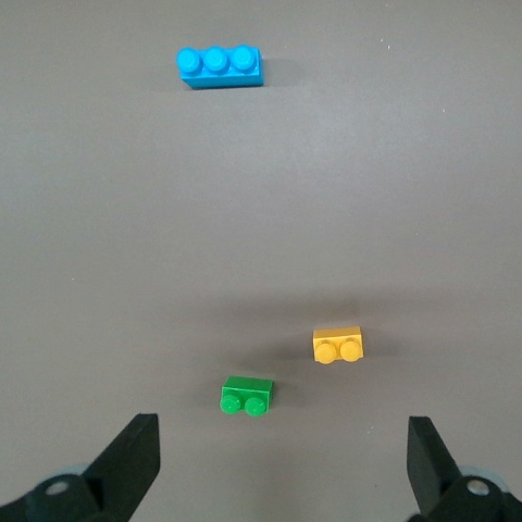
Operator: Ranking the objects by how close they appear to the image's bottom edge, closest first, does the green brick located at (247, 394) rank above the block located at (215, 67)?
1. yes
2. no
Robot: 1. yes
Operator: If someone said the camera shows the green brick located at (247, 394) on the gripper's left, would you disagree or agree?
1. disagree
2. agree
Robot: 2. agree
